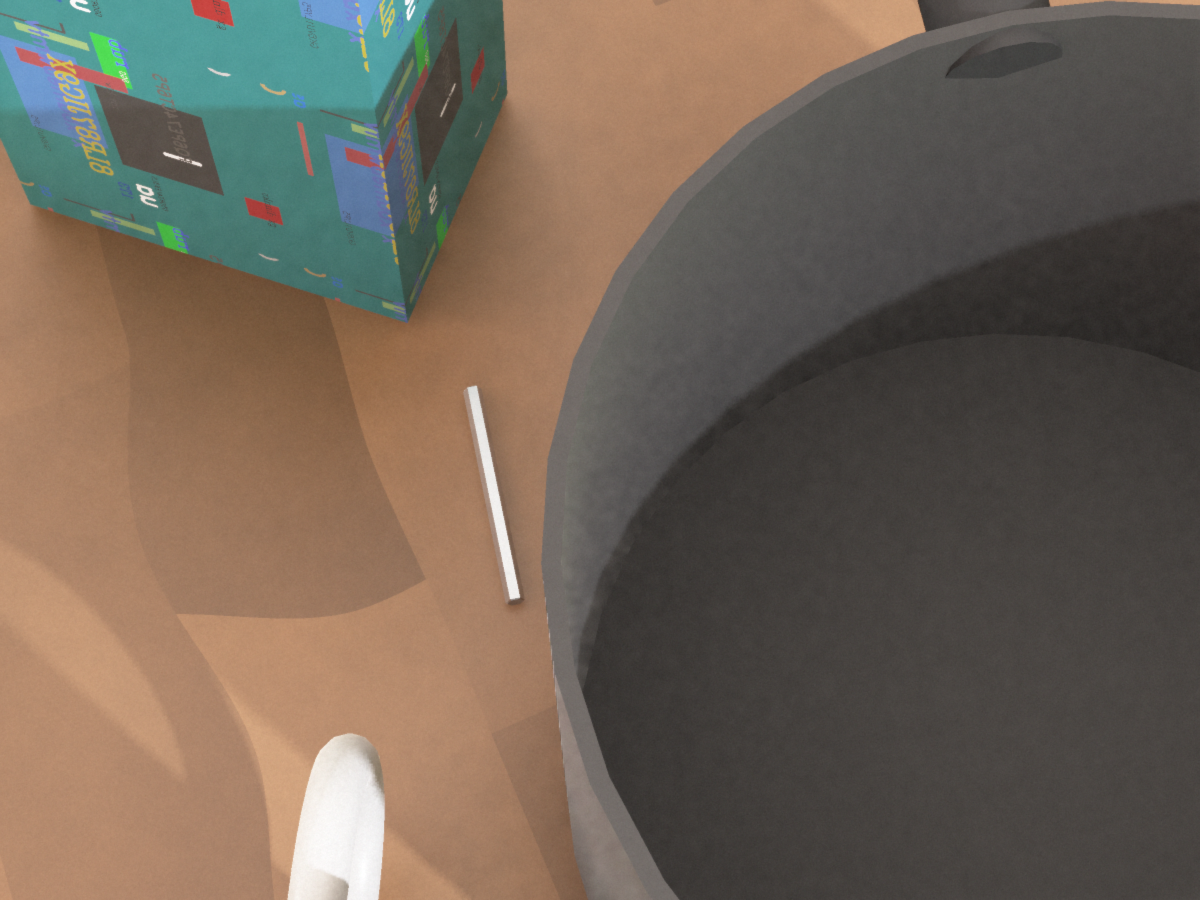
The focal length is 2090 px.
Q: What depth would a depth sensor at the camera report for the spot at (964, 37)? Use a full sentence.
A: The range from the camera to the spot at (964, 37) is 35.5 cm.
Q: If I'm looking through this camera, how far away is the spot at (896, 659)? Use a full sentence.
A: In camera coordinates, the spot at (896, 659) has a depth of 42.6 cm.
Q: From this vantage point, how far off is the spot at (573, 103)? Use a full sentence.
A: The depth of the spot at (573, 103) is 48.6 cm.
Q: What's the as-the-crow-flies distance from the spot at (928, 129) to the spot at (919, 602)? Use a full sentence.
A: A straight line from the spot at (928, 129) to the spot at (919, 602) would be 10.4 cm long.
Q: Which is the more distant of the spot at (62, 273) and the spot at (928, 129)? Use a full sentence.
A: Between the spot at (62, 273) and the spot at (928, 129), the object deeper in the scene is the spot at (62, 273).
